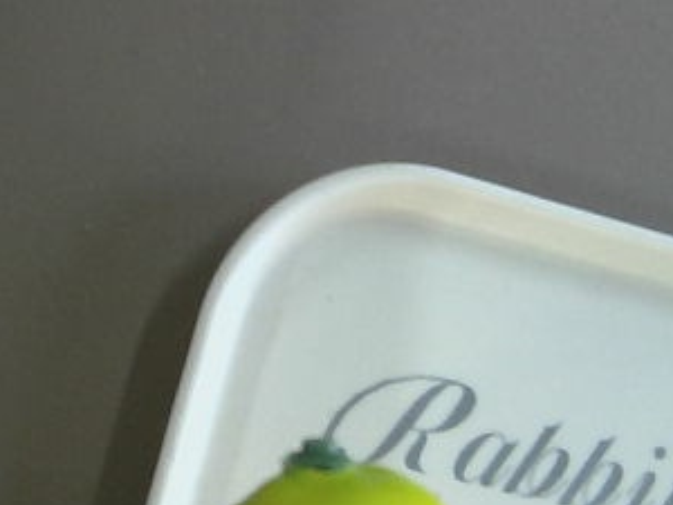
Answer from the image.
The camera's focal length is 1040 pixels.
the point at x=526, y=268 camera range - 22.7cm
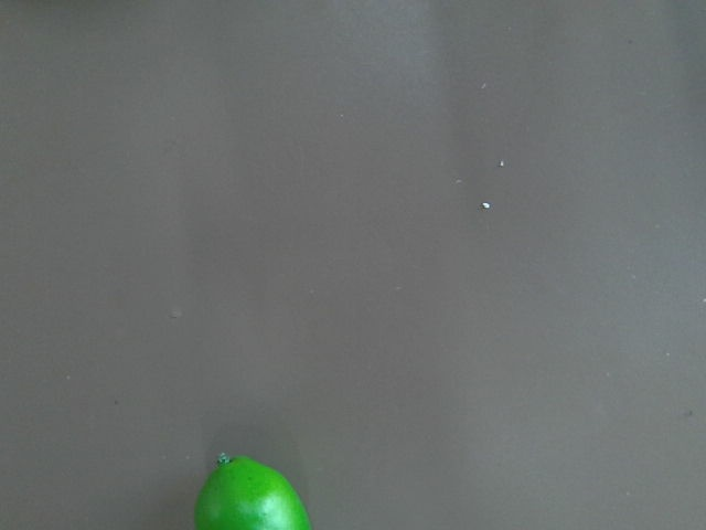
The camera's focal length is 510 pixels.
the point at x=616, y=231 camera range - 26.4cm
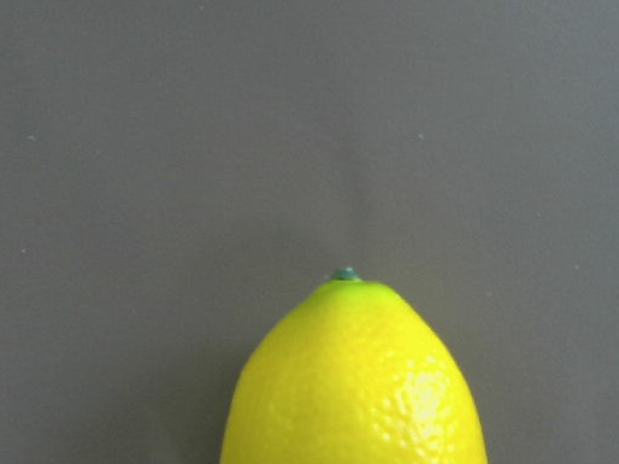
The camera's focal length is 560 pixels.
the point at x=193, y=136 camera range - 17.6cm
